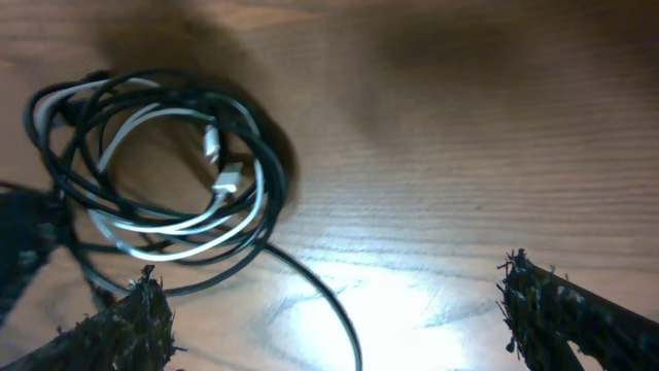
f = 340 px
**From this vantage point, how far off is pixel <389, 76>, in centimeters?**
The camera is 21.2 centimeters from pixel <389, 76>.

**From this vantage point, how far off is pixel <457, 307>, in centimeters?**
The camera is 21.4 centimeters from pixel <457, 307>.

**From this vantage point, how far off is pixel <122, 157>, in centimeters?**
The camera is 26.6 centimeters from pixel <122, 157>.

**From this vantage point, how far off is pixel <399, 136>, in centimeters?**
The camera is 21.4 centimeters from pixel <399, 136>.

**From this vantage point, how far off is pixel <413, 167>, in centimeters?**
The camera is 21.4 centimeters from pixel <413, 167>.

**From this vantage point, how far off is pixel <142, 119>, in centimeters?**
The camera is 24.6 centimeters from pixel <142, 119>.

